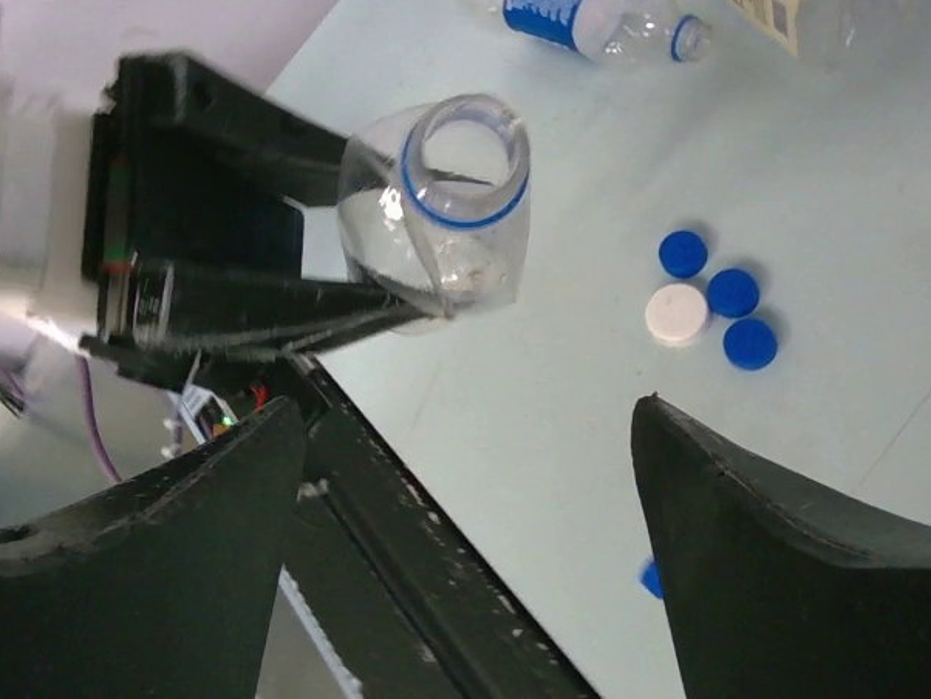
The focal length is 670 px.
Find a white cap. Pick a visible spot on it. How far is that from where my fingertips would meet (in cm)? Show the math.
Where the fingertips would meet: at (464, 409), depth ≈ 14.9 cm
White cap: at (678, 316), depth ≈ 42.0 cm
Forward = object depth - fingertip depth = 42.0 - 14.9 = 27.1 cm
Right of the fingertips ≈ 13.3 cm
Down from the fingertips ≈ -2.6 cm
Straight-line distance = sqrt(forward^2 + right^2 + down^2) = sqrt(27.1^2 + 13.3^2 + (-2.6)^2) = 30.3 cm
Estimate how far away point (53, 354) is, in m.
0.756
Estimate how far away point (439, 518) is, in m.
0.465
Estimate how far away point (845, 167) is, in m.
0.411
